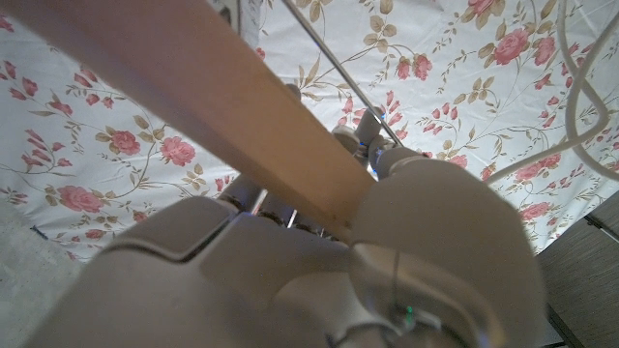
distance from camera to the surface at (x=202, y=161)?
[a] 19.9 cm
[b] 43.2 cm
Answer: [b]
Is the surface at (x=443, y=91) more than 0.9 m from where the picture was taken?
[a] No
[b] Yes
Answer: [a]
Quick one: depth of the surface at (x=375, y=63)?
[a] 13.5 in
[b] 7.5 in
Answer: [a]
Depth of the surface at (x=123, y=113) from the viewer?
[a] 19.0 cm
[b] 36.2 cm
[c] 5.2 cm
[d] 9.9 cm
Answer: [b]
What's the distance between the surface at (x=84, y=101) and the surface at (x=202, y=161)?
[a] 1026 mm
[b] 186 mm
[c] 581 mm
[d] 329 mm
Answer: [b]
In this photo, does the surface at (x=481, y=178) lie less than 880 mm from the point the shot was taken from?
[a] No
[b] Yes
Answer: [b]
